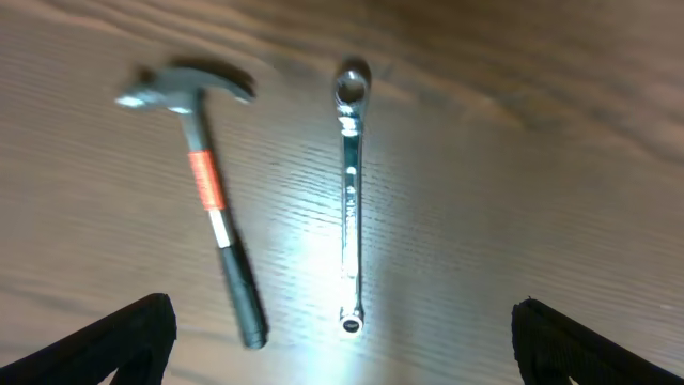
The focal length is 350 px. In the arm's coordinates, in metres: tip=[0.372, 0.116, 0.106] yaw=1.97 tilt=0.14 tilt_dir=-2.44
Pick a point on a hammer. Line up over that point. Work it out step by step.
Hammer: at (172, 91)
Where the gripper would land: (351, 189)
Offset right in the image ≈ -0.099 m
Offset up in the image ≈ 0.055 m
Image right, in the arm's axes = (cos(yaw), sin(yaw)) = (cos(1.97), sin(1.97)) = (-0.389, 0.921)
Image up, in the arm's axes = (-sin(yaw), cos(yaw)) = (-0.921, -0.389)
Move = offset right × image right + offset up × image up = -0.099 × (-0.389, 0.921) + 0.055 × (-0.921, -0.389) = (-0.012, -0.113) m
New position = tip + move = (0.372, 0.116) + (-0.012, -0.113) = (0.360, 0.003) m
Length of the move = √((-0.012)² + (-0.113)²) = 0.114 m
Already lined up (within 0.02 m)? 0.114 ≥ 0.02, so no
